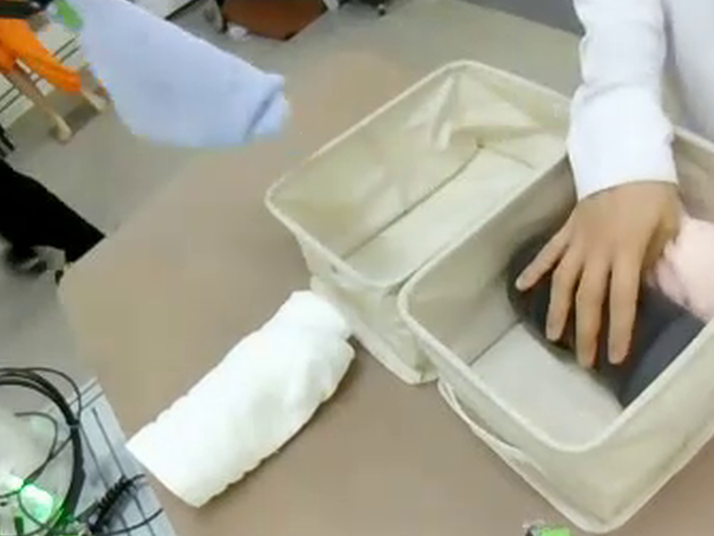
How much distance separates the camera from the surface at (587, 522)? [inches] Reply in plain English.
Along the camera's viewing axis, the surface at (587, 522) is 21.7 inches out.
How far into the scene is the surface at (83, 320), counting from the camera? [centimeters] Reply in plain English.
The surface at (83, 320) has a depth from the camera of 100.3 centimeters.
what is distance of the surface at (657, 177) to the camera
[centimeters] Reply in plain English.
From where the picture was taken, the surface at (657, 177) is about 57.5 centimeters away.
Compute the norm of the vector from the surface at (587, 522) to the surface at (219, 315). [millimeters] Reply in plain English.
The estimated distance from the surface at (219, 315) to the surface at (587, 522) is 503 millimeters.
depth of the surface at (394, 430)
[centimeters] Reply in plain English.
Along the camera's viewing axis, the surface at (394, 430) is 69.4 centimeters out.
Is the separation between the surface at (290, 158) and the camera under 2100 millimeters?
Yes.
